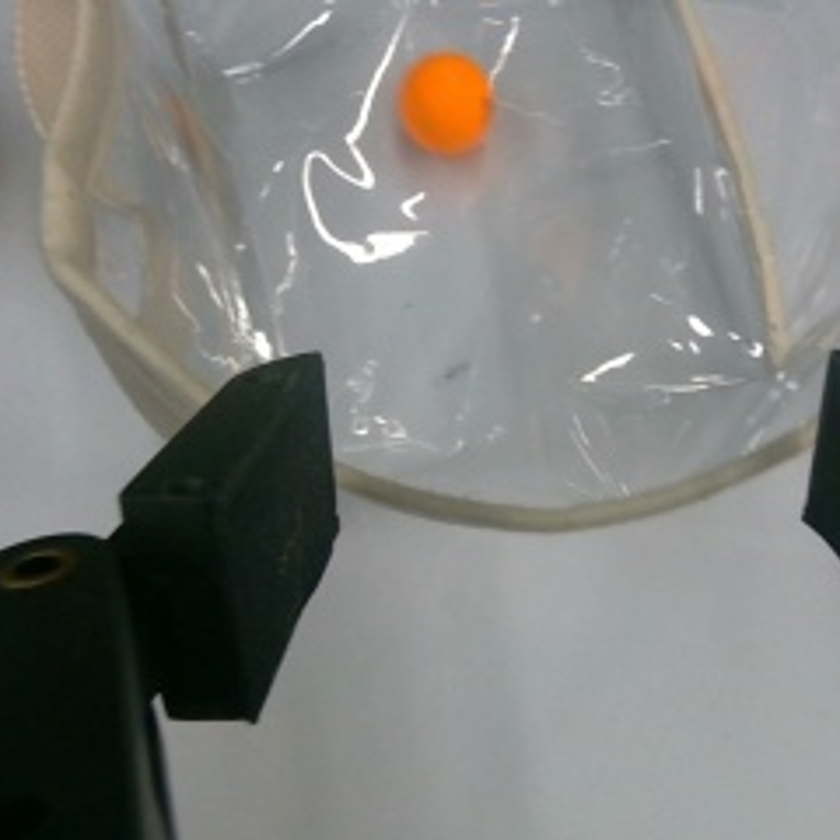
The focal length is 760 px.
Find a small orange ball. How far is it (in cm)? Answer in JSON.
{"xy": [446, 85], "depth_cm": 32.3}
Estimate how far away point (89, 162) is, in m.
0.12
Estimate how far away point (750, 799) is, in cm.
30.1
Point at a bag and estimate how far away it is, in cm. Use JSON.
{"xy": [736, 201], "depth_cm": 34.4}
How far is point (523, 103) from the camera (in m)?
0.35
